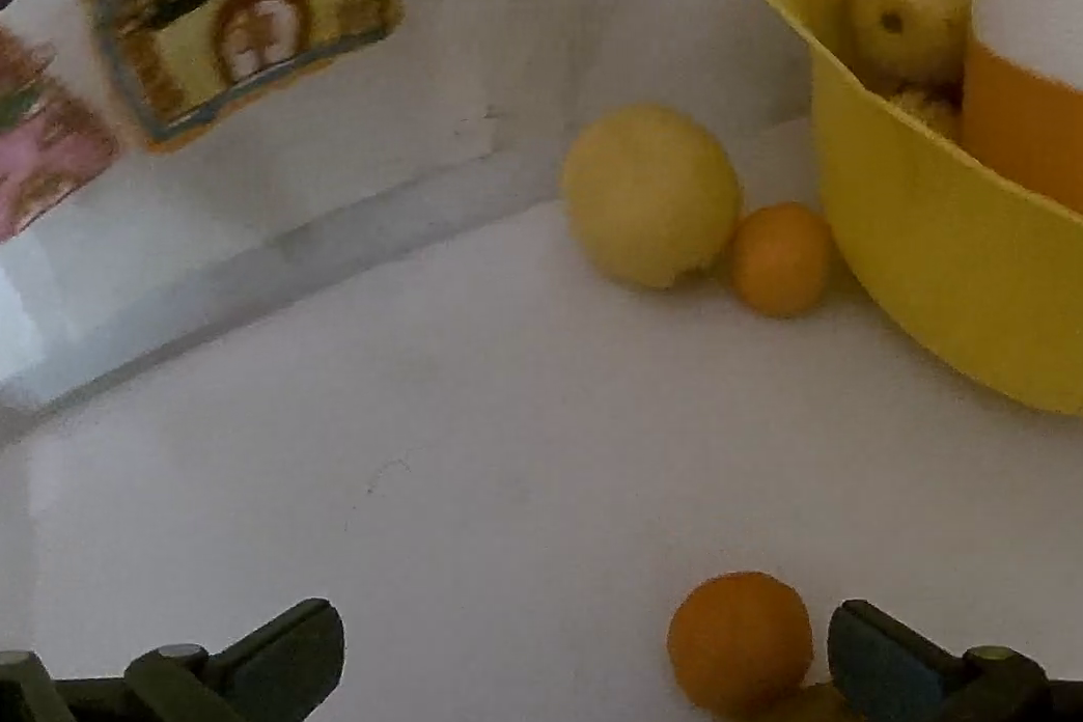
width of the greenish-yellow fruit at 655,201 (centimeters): 5
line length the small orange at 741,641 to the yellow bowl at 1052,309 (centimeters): 11
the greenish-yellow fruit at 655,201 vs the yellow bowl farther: greenish-yellow fruit
